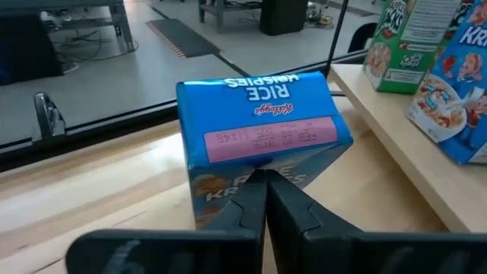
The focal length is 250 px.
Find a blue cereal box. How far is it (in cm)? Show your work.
Location: (262, 122)
Edge pixels: (185, 155), (348, 130)
Size in the image = √((348 - 185)² + (155 - 130)²) = 165 px
True size ≈ 6.9 cm
Distance = focal length × true size / size in the image = 250 × 6.9 / 165 = 10.5 cm
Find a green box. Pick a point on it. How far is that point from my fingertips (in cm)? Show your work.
Where the fingertips would meet: pixel (268, 182), depth ≈ 11.0 cm
Green box: pixel (413, 25), depth ≈ 22.3 cm
Ahead = object depth - fingertip depth = 22.3 - 11.0 = 11.3 cm
Right of the fingertips ≈ 14.4 cm
Down from the fingertips ≈ -12.3 cm
Straight-line distance = √(ahead² + right² + down²) = √(11.3² + 14.4² + (-12.3)²) = 22.1 cm
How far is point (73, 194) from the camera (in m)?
0.207
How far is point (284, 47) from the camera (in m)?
2.718
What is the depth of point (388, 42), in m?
0.246
